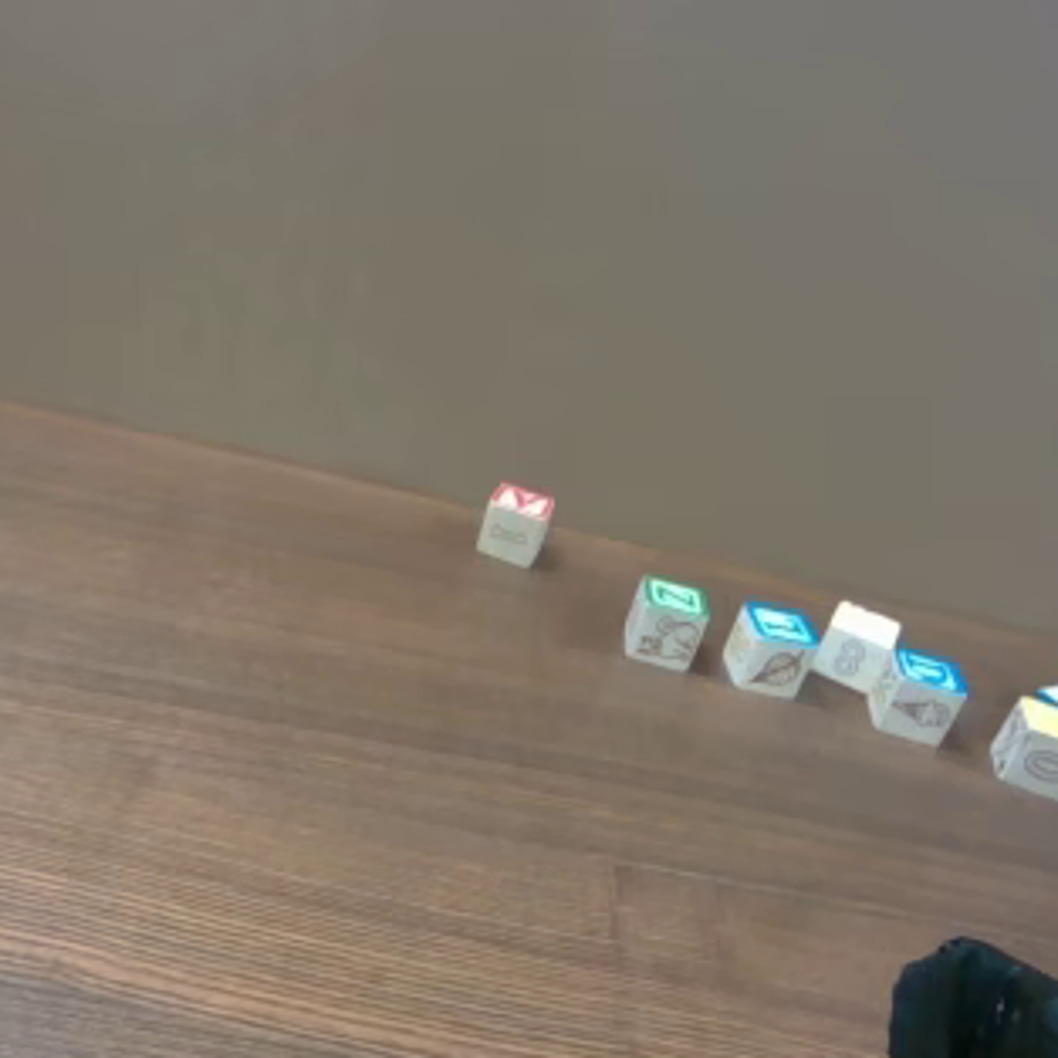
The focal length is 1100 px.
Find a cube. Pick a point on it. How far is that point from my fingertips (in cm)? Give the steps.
Where the fingertips would meet: pixel (385, 1000), depth: about 9.5 cm
Cube: pixel (772, 643), depth: about 49.8 cm
Ahead = object depth - fingertip depth = 49.8 - 9.5 = 40.3 cm
Right of the fingertips: about 17.1 cm
Down from the fingertips: about -1.9 cm
Distance = sqrt(ahead^2 + right^2 + down^2) = sqrt(40.3^2 + 17.1^2 + (-1.9)^2) = 43.8 cm
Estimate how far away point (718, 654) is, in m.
0.536
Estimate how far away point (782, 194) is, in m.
0.538
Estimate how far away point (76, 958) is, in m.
0.300
